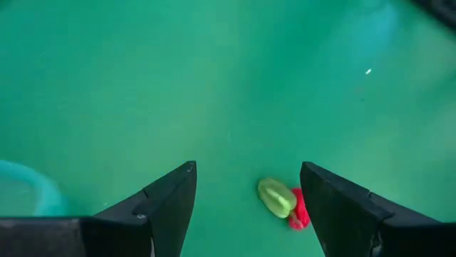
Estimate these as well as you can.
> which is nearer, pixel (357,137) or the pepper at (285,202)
That's the pepper at (285,202).
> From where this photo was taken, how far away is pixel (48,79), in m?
That's 0.208 m.
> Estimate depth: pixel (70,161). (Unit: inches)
7.6 in, roughly.
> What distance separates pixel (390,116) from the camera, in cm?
That's 33.0 cm.
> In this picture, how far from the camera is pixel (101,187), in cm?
I'd say 19.3 cm.
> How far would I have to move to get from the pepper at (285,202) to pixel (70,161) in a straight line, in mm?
Somewhere around 194 mm.
